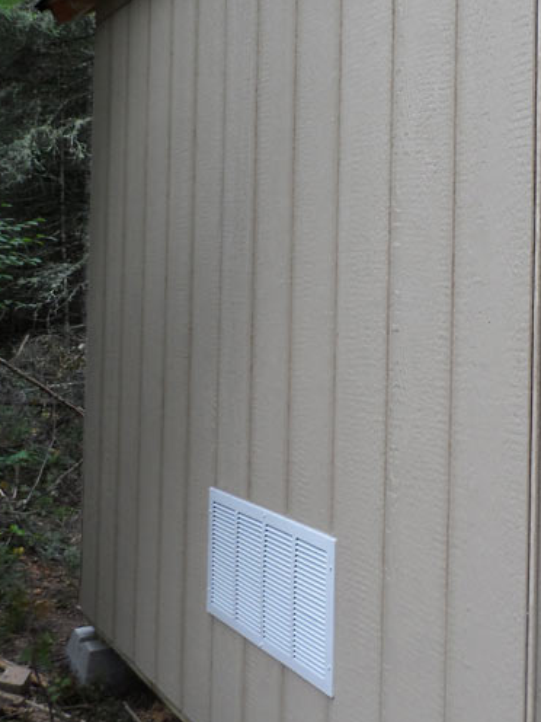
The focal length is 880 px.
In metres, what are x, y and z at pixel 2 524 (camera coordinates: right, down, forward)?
(-1.83, 1.11, 6.30)

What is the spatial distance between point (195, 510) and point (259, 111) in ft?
4.85

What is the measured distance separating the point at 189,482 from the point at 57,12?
2.72 metres

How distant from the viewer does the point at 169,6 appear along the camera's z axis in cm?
359

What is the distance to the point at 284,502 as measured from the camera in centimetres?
275

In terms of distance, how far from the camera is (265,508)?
9.35ft

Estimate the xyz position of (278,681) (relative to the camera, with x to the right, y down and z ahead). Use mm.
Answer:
(29, 978, 2789)

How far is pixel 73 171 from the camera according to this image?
419 inches

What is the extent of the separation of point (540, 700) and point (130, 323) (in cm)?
261

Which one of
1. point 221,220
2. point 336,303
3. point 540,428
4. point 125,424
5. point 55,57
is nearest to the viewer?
point 540,428

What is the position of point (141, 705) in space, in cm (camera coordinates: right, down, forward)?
(-58, 157, 423)

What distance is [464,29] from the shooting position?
198 cm

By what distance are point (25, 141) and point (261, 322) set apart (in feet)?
22.2

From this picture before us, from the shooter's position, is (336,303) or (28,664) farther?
(28,664)

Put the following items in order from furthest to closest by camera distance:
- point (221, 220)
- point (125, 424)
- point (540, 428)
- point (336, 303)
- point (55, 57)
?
point (55, 57) > point (125, 424) > point (221, 220) > point (336, 303) > point (540, 428)

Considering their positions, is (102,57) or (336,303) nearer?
(336,303)

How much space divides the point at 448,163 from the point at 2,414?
5772 mm

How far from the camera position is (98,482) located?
4367 mm

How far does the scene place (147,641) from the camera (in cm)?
377

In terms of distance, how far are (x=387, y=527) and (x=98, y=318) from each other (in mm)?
2487

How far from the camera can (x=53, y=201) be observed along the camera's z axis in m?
10.9

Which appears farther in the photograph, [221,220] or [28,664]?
[28,664]

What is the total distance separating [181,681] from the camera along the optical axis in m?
3.45
